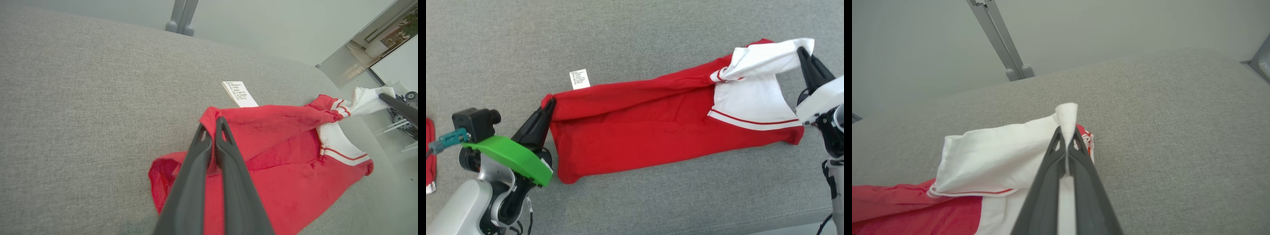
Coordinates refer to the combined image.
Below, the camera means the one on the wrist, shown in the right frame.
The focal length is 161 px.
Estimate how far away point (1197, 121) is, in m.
0.211
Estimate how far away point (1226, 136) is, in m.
0.192
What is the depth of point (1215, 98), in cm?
23.1
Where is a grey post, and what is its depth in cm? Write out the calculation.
Pixel: (999, 39)
Edges: (990, 43), (1009, 33)
Apparent span = sqrt((1009 - 990)^2 + (43 - 33)^2) = 21 px
Real span ≈ 7.7 cm
Depth = focal length * real span / apparent span = 161 * 7.7 / 21 = 59.0 cm
